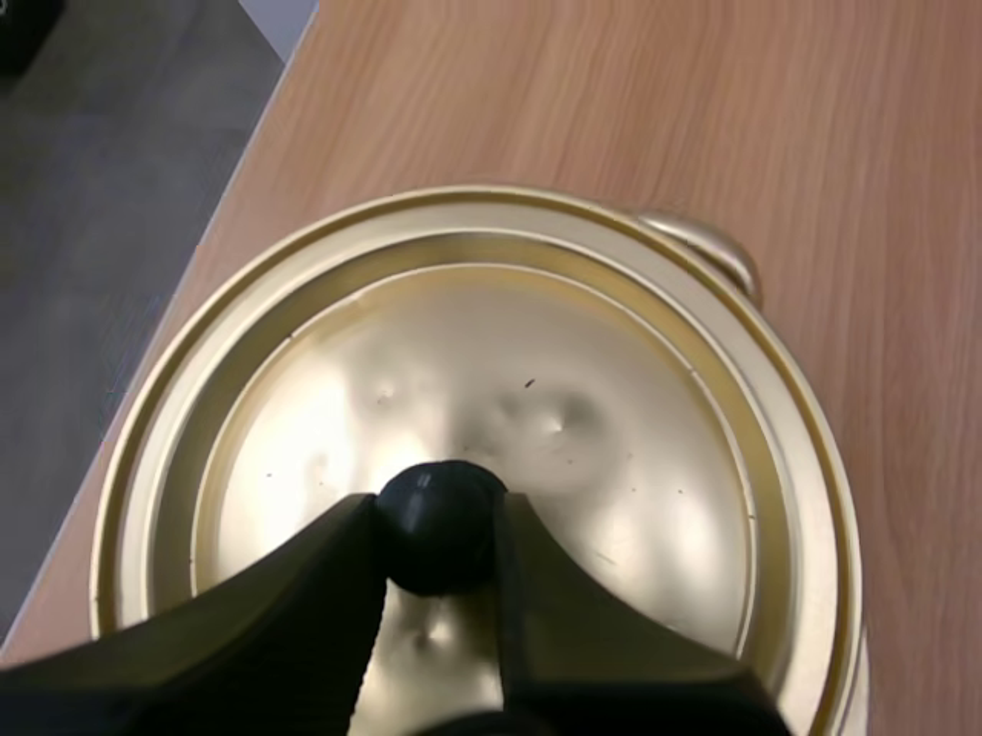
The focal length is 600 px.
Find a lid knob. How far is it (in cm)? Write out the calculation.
Location: (442, 503)
Edge pixels: (440, 462), (440, 594)
Span in pixels = 594 - 462 = 132 px
Real span: about 2.6 cm
Depth = focal length * real span / span in pixels = 600 * 2.6 / 132 = 11.8 cm
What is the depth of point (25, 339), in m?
1.264
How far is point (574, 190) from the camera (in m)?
0.262
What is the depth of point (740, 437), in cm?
13.0
